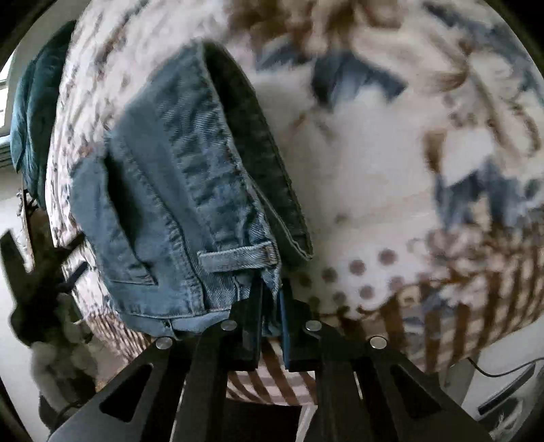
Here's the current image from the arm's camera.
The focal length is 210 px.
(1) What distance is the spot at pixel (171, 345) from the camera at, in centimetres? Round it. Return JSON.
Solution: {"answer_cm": 6}
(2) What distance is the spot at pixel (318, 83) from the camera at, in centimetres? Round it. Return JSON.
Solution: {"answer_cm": 10}
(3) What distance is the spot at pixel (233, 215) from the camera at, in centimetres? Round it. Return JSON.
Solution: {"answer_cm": 11}
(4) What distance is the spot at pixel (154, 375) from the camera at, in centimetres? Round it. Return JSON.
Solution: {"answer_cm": 5}
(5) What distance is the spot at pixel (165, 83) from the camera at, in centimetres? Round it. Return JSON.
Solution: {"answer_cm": 8}
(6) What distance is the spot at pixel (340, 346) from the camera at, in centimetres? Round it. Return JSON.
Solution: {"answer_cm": 6}
